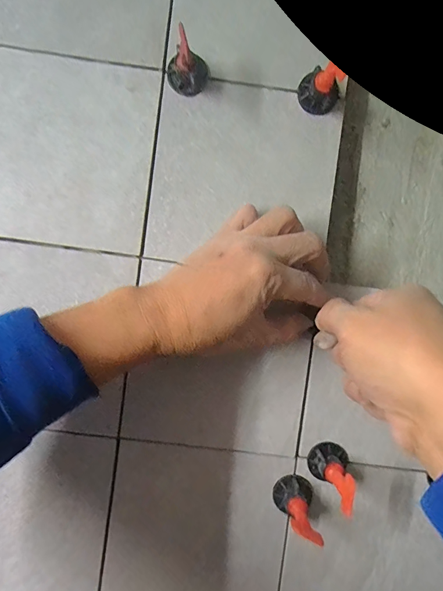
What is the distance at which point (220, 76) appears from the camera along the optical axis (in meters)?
0.313

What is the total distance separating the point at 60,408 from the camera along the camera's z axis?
0.234 m

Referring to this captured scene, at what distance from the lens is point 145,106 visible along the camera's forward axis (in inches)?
12.27

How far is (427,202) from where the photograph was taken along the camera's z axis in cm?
34.4

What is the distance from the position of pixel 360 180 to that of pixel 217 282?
18.2 cm

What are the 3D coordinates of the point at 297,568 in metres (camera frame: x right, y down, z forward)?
(0.066, 0.236, 0.331)

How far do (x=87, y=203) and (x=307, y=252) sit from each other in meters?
0.183

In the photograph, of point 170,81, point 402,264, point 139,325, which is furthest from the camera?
point 402,264

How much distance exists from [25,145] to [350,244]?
289mm

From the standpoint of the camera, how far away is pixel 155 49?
30.9 cm

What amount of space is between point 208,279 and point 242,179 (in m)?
0.107

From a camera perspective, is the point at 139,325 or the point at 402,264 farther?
the point at 402,264

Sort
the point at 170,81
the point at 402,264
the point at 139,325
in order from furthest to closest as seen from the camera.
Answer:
the point at 402,264 > the point at 170,81 > the point at 139,325

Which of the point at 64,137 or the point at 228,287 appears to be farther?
the point at 64,137

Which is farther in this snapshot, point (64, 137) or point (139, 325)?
point (64, 137)

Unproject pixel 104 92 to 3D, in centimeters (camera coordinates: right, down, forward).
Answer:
(-9.6, -16.6, 31.3)

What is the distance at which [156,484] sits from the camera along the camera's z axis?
0.326 meters

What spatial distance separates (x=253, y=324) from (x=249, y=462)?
136 millimetres

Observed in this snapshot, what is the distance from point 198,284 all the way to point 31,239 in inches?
6.15

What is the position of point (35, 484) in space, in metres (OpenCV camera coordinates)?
(-0.155, 0.157, 0.319)

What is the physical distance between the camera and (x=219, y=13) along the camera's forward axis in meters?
0.311

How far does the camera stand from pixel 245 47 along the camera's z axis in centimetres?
31.4

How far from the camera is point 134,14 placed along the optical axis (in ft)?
1.007
